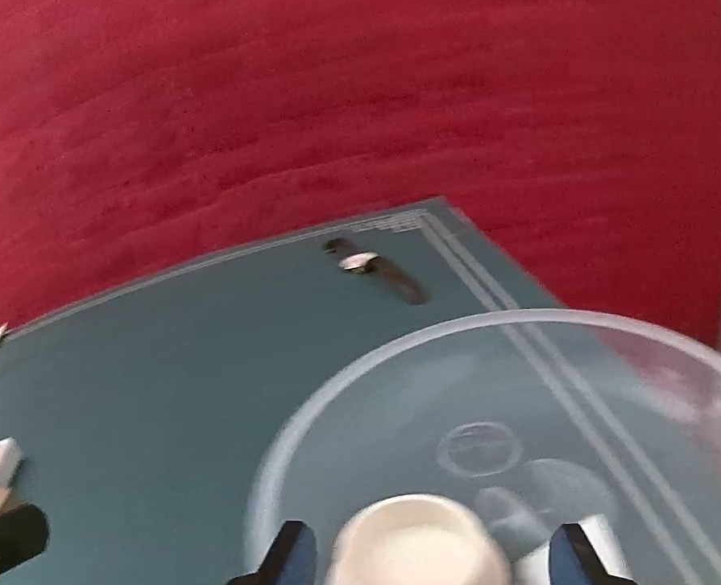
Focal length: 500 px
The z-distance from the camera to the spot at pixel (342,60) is 56 cm.
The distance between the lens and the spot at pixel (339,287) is 43 cm.
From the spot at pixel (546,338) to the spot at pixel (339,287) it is 21 cm.
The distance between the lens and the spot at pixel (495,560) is 14 cm.
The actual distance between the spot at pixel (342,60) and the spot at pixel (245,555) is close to 54 cm.
